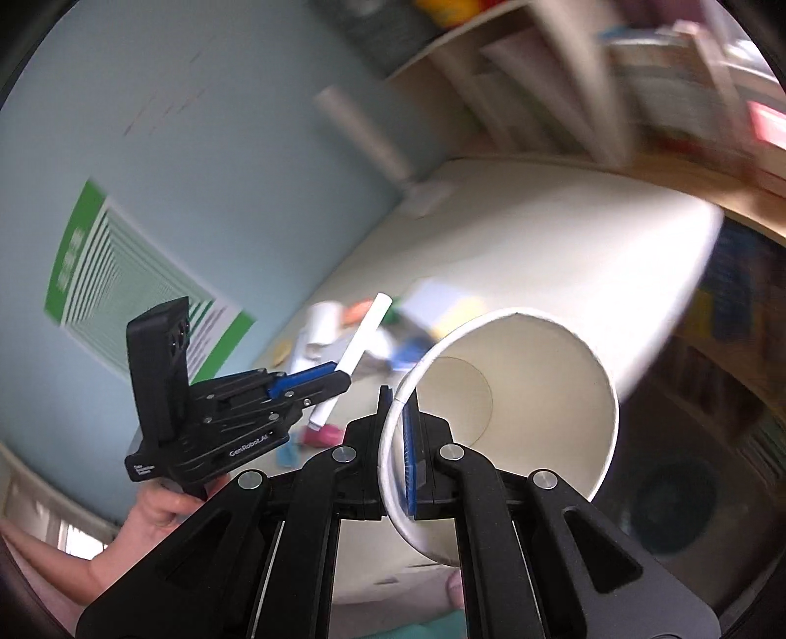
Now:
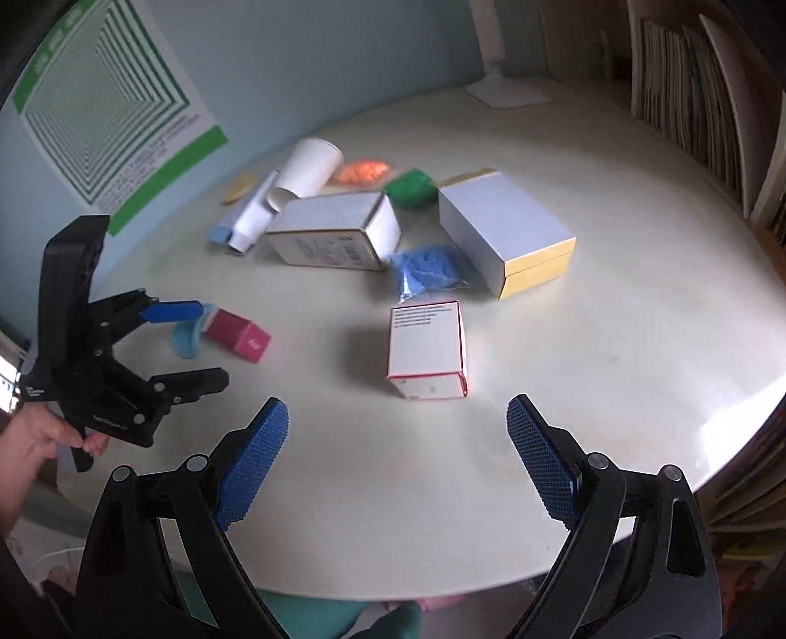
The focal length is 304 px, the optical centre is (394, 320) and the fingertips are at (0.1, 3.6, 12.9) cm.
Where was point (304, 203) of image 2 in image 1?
[332, 347]
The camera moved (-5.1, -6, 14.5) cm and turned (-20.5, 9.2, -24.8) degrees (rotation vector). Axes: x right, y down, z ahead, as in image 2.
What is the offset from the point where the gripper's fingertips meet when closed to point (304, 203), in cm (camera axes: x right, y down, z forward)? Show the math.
Match in image 1: (332, 347)
Lens distortion: too large to triangulate
Depth by eye ≈ 25.3 cm
Right of the camera ≈ -8.2 cm
Down from the camera ≈ -10.6 cm
From the fingertips = (right, down, depth) - fingertips = (-8.2, -10.6, 25.3) - (0.1, 3.6, 12.9) = (-8.3, -14.2, 12.4) cm
Between the fingers? no
